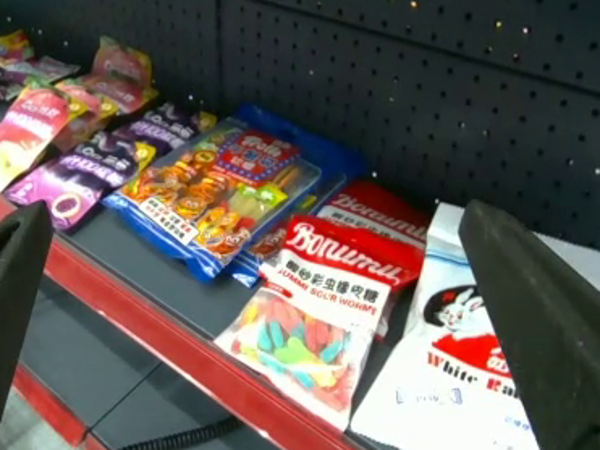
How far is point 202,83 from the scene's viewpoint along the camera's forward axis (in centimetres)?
71.3

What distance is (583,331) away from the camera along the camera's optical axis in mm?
94

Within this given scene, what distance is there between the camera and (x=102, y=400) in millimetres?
827

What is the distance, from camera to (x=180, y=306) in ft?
1.58

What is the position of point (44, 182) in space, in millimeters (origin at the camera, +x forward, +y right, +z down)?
(572, -289, -49)

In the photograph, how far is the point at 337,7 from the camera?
1.801 feet

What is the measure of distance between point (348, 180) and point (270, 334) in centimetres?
23.8

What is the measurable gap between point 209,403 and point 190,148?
17.33 inches

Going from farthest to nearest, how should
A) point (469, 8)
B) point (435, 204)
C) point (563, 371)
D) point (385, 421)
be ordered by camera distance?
point (435, 204) > point (469, 8) > point (385, 421) > point (563, 371)

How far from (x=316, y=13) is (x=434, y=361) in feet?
1.18

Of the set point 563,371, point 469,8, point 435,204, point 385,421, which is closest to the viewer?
point 563,371

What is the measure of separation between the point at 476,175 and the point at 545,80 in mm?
116

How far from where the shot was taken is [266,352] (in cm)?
44.1

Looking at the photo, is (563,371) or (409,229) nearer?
(563,371)

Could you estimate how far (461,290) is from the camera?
0.46 meters

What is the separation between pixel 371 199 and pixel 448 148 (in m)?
0.09

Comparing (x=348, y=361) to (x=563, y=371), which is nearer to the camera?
(x=563, y=371)

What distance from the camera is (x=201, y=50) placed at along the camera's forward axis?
0.68 meters

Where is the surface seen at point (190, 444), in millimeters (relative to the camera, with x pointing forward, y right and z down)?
(793, -167, 337)

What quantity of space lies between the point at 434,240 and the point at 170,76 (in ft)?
1.46

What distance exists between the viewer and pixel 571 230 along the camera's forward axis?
55.9 cm

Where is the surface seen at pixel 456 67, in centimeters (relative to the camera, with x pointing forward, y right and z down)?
(52.3, 14.1, -14.4)
